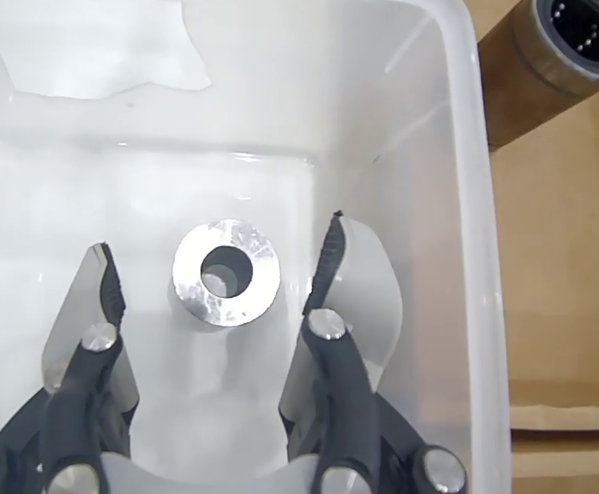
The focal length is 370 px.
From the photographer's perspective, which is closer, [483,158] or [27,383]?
[483,158]

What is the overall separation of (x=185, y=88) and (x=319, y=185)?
8.3cm

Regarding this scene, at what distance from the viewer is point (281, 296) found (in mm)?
180

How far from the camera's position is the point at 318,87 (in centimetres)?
14.4

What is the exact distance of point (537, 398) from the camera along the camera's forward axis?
0.199 m

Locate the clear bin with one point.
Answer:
(458, 161)

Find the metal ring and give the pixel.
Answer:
(254, 296)

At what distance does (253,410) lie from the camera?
0.547 ft

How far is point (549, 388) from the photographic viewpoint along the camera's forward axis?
0.661 ft

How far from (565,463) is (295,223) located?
0.134 m

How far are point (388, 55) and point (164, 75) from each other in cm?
8.0

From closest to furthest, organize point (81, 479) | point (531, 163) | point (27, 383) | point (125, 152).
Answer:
point (81, 479) < point (27, 383) < point (125, 152) < point (531, 163)

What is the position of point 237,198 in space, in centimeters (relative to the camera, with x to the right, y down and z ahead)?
(-3.3, -2.5, 18.3)

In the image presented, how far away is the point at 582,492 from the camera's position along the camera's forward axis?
195mm

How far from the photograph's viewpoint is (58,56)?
4.50 inches

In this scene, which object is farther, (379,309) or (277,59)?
(277,59)

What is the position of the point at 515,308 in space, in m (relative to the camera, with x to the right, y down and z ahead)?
(0.109, 0.031, 0.205)

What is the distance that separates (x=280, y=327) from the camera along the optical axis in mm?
177

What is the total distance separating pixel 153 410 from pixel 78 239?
8.8cm
